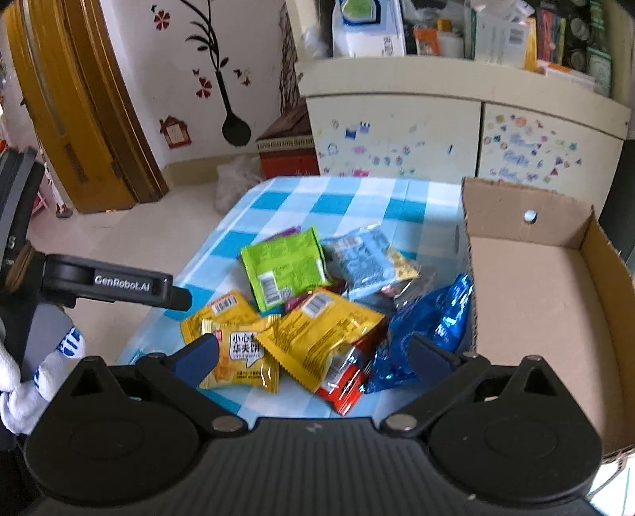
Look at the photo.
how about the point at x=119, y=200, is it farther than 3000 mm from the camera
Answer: no
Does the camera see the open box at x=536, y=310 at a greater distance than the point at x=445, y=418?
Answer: yes
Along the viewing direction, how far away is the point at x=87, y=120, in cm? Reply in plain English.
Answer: The point at x=87, y=120 is at a depth of 90.6 cm.
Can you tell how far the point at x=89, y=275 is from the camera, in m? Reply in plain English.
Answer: In camera coordinates, the point at x=89, y=275 has a depth of 0.126 m.
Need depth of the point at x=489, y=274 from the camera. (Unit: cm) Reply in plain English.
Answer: In camera coordinates, the point at x=489, y=274 has a depth of 27.4 cm.
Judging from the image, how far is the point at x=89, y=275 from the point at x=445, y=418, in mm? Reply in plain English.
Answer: A string stretched from the point at x=89, y=275 to the point at x=445, y=418 would measure 168 mm.
